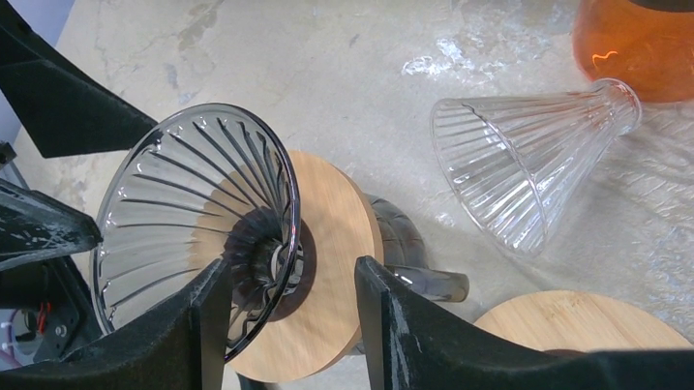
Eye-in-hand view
Relative to my gripper, is the orange carafe @ (632, 39) on the left or the right?
(1) left
(2) right
2
What's the approach distance from the fingertips to the orange carafe @ (632, 39)?
(1) 63 millimetres
(2) 117 millimetres
2
